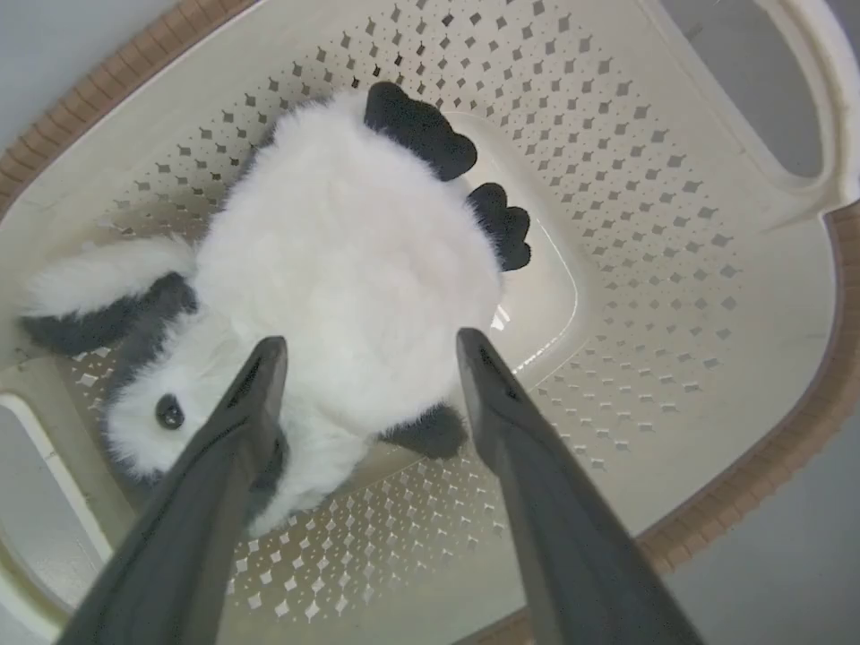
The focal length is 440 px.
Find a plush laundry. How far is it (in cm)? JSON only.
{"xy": [355, 261], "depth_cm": 17.8}
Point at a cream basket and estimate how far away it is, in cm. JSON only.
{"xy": [856, 296], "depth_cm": 13.8}
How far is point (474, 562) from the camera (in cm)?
19.0
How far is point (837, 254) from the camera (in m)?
0.14
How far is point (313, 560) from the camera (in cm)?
22.5
